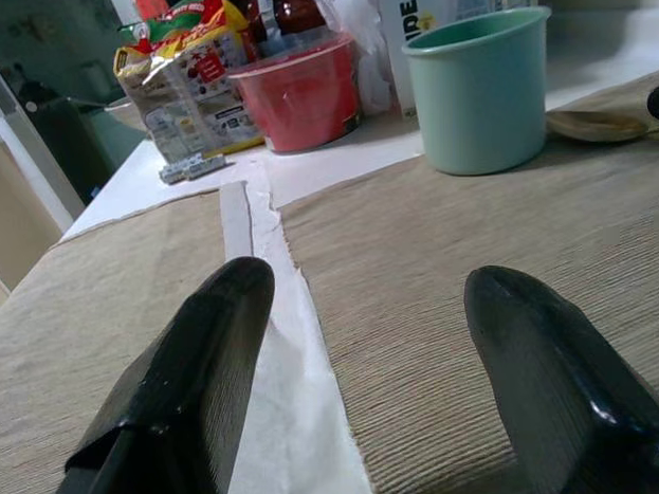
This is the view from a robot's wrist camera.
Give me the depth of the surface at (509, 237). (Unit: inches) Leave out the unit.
7.6
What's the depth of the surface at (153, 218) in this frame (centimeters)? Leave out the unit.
35.9
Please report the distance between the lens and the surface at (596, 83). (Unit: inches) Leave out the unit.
12.7
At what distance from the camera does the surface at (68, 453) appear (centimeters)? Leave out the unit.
16.0
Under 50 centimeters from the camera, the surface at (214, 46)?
yes
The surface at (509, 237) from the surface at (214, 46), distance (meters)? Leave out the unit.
0.356
